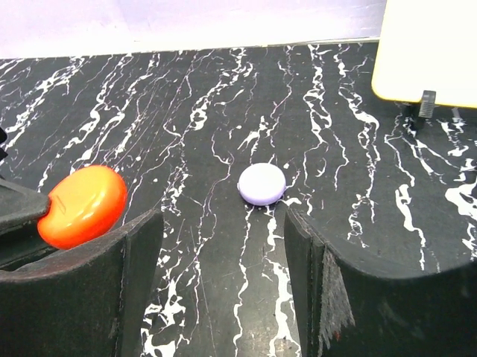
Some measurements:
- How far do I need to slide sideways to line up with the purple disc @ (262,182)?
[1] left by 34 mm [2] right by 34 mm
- [2] right by 34 mm
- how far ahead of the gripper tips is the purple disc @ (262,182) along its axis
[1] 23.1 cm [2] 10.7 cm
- [2] 10.7 cm
